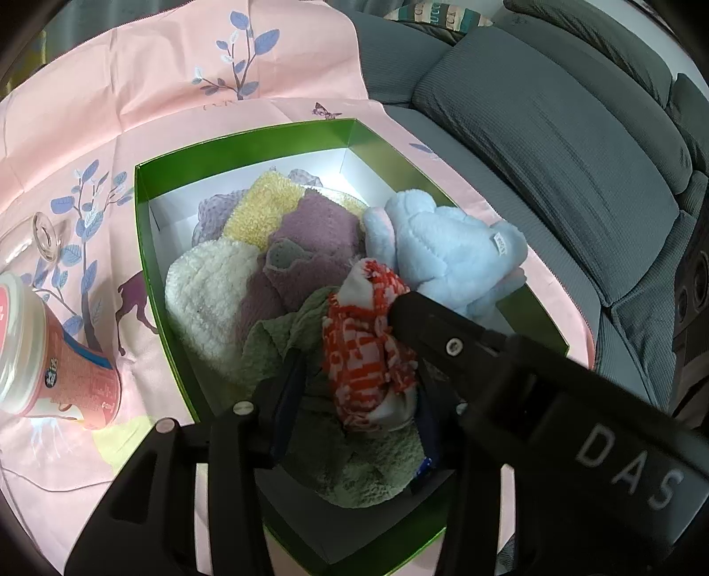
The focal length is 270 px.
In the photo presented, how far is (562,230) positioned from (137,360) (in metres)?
0.627

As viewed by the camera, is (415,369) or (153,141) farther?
(153,141)

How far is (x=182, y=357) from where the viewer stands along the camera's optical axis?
9.8 cm

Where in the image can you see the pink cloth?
(132, 89)

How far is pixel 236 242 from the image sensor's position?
12.7 cm

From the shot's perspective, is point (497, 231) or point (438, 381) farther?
point (497, 231)

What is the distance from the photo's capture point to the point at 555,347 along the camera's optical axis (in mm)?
153

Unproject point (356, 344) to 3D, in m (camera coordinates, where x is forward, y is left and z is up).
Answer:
(0.092, 0.000, -0.018)

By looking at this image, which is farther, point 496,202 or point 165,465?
point 496,202

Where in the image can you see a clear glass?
(44, 231)

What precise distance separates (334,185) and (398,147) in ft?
0.611

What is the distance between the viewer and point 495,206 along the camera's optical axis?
38.8 centimetres

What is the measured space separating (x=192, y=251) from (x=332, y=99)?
1.437 feet

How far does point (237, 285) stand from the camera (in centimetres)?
12.1

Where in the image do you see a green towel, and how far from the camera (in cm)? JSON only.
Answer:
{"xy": [367, 461], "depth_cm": 9.3}

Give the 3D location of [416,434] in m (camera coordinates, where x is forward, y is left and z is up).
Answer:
(0.097, -0.025, -0.058)

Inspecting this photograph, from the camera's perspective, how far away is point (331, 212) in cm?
14.9

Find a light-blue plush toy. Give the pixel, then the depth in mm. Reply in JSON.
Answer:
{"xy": [448, 252], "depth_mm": 123}

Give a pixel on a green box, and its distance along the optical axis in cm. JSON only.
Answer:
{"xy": [248, 142], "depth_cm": 18.0}

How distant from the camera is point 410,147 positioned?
0.395 m

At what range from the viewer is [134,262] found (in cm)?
16.7

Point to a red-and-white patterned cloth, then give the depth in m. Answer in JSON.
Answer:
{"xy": [367, 354], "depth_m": 0.090}

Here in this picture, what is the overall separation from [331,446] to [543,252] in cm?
44.3
